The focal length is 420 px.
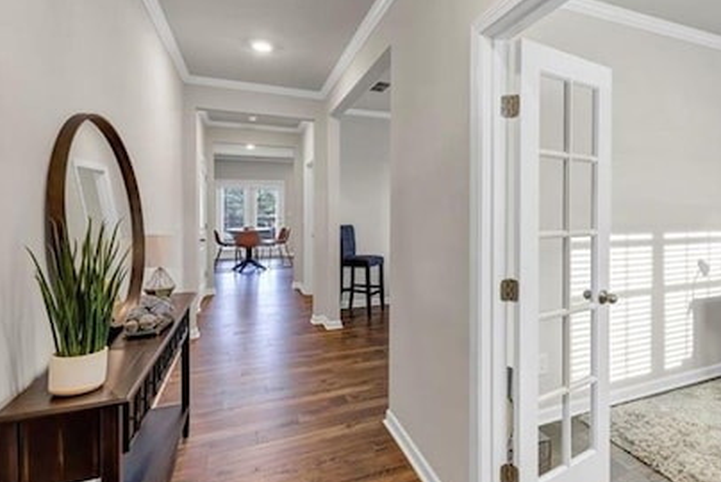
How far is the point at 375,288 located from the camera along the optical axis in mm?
6008

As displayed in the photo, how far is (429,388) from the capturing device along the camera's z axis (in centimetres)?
212

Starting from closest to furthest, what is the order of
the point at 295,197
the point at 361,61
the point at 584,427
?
the point at 584,427, the point at 361,61, the point at 295,197

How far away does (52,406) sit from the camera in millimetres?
1342

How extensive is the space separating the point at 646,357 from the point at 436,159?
2224mm

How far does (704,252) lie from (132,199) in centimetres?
381

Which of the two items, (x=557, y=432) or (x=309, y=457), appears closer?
(x=557, y=432)

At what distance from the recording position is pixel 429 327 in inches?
83.4

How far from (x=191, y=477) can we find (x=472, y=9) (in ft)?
8.40

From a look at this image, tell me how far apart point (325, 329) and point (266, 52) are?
2.92m

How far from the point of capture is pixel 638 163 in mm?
2610

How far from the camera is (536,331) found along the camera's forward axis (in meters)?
1.59

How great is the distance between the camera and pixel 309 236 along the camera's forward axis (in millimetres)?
6859

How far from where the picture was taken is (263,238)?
11.3 metres

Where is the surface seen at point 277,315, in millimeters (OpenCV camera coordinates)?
(-963, 908, 5820)

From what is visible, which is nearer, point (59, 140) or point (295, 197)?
point (59, 140)

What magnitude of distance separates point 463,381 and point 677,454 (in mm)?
1446

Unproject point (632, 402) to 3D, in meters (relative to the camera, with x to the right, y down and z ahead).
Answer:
(1.88, 1.11, 2.71)

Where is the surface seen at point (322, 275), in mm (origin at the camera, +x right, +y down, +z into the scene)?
(-380, 384, 5243)

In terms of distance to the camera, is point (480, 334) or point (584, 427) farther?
point (584, 427)

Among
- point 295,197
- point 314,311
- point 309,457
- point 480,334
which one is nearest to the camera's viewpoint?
point 480,334

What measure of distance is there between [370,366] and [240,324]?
7.21 ft

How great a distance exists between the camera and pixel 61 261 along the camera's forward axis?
4.68 ft
